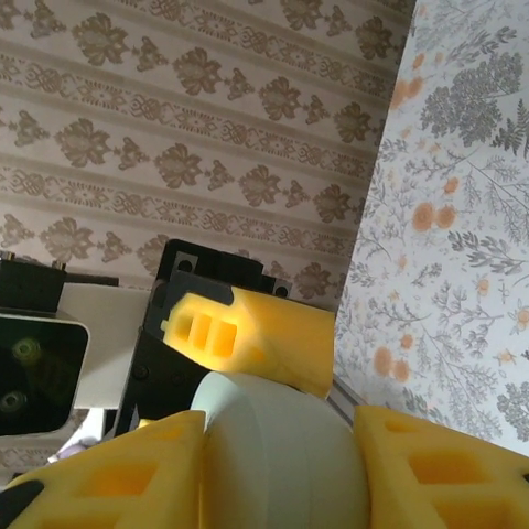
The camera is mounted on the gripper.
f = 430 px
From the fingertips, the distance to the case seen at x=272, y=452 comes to two centimetres.
